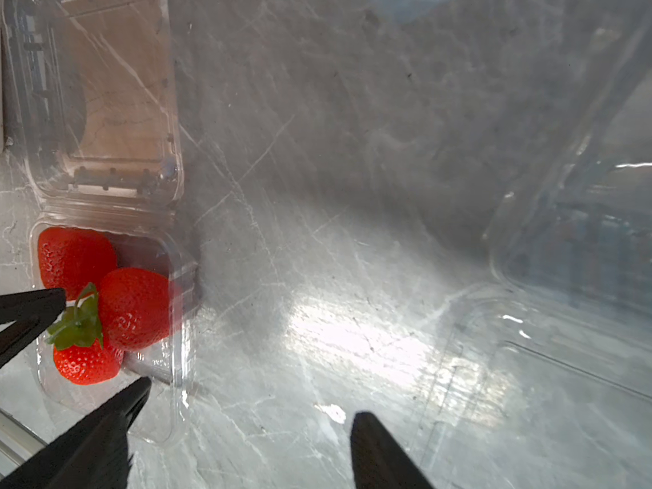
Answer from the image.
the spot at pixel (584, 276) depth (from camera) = 15.1 centimeters
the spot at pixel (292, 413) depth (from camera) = 19.1 centimeters
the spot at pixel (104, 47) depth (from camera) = 18.1 centimeters
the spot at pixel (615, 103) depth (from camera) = 14.0 centimeters
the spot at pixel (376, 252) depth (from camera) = 16.6 centimeters
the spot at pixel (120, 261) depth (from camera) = 20.3 centimeters
